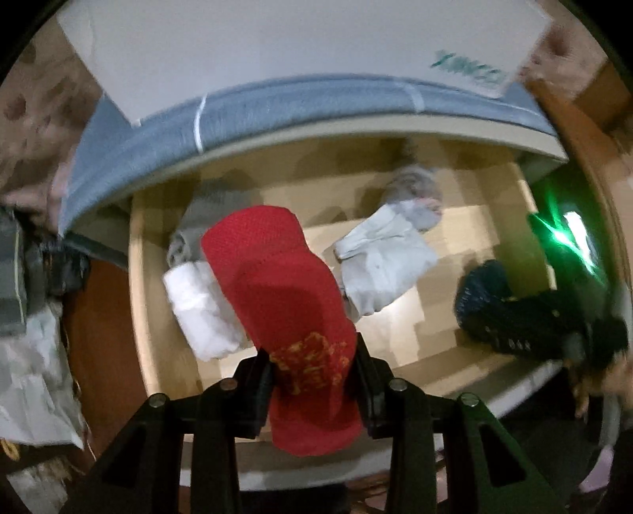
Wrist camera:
Operator: So how far away from us is the spot at x=128, y=238 in this picture in cm? Leave out the unit.
Robot: 18.1
Operator: depth from camera for the spot at x=172, y=193
I need it in cm. Leave out the unit.
Robot: 23.0
Operator: For this image, determine the depth of the spot at x=364, y=330. I need it in cm. Leave out the unit.
Robot: 23.2
Operator: 20 cm — is the spot at x=225, y=140 closer than that to the camera?
Robot: yes
Operator: I want to know how far the spot at x=355, y=420 is from the camera. I need it in cm. Leave out the unit.
Robot: 9.7
